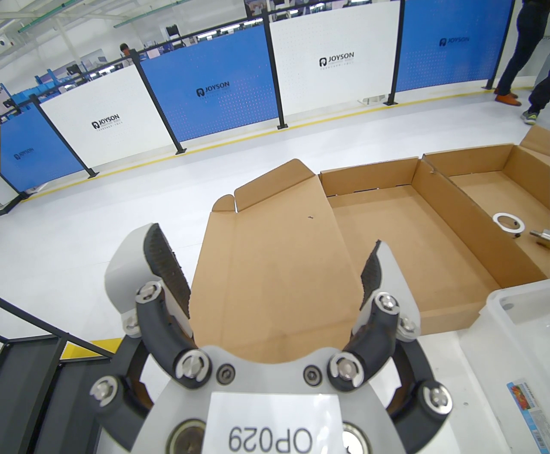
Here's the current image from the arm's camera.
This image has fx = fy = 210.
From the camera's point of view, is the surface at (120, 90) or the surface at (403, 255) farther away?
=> The surface at (120, 90).
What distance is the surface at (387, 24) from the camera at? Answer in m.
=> About 2.07 m.
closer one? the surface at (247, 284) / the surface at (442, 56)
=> The surface at (247, 284).
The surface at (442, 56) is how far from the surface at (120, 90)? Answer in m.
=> About 4.07 m.
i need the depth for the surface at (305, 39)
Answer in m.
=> About 2.19 m.
